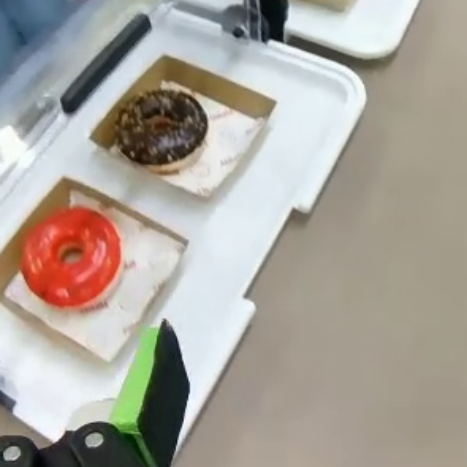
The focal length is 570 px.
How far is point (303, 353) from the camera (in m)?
0.46
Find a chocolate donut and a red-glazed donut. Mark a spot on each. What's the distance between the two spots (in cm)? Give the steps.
Chocolate donut: at (162, 124), depth ≈ 54.5 cm
Red-glazed donut: at (70, 265), depth ≈ 45.3 cm
Offset across the image ≈ 13.7 cm
Depth offset = 54.5 - 45.3 = 9.2 cm
Straight-line distance = √(offset across the image² + depth offset²) = √(13.7² + 9.2²) = 16.5 cm
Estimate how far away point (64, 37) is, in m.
0.41
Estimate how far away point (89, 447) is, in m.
0.09
